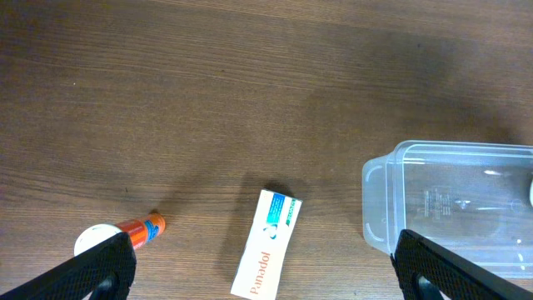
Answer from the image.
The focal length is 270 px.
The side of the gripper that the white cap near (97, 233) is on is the left.
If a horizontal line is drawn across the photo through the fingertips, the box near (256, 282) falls below it.
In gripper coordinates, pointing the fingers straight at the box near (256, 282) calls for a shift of 1.2 cm to the left and 19.1 cm down.
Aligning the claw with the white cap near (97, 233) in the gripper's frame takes 12.1 cm to the left and 6.5 cm down.
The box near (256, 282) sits 23.4 cm from the gripper's fingertips.
